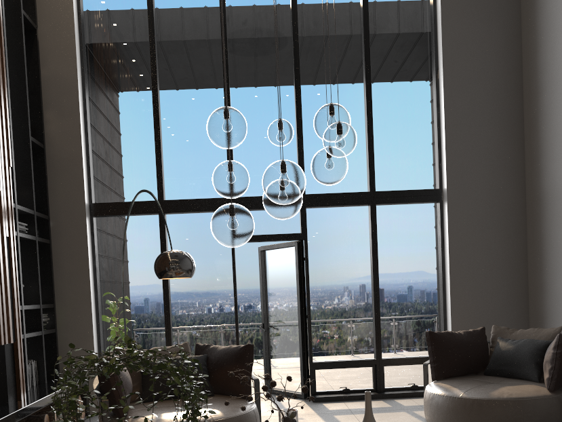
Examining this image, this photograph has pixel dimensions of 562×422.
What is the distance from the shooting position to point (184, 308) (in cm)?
721

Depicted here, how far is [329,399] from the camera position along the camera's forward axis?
6889 millimetres

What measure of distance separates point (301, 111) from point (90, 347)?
12.4 feet

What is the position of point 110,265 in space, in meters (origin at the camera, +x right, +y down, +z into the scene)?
(-2.08, 0.66, 7.25)

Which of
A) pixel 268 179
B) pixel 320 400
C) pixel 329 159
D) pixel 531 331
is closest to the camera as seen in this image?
pixel 268 179

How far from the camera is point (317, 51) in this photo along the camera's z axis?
7709mm

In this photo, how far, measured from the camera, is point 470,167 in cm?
732

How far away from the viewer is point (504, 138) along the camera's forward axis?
24.2 feet

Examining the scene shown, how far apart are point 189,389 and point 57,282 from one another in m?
6.14

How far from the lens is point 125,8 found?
7.68 meters

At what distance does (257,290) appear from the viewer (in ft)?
80.1

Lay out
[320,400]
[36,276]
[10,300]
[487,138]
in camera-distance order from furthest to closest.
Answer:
[487,138] → [320,400] → [36,276] → [10,300]

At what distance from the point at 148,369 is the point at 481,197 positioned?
21.3 ft

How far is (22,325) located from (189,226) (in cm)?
231

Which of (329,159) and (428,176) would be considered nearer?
(329,159)

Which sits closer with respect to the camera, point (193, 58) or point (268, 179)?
point (268, 179)

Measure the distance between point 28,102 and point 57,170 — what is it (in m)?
0.80

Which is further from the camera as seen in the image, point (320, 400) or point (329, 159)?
point (320, 400)

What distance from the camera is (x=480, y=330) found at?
611 cm

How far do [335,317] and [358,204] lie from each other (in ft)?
4.61

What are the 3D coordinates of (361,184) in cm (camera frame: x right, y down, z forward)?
(99, -31, 751)

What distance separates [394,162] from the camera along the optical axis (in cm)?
756

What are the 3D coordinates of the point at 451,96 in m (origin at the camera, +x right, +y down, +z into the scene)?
(2.02, -1.33, 7.42)
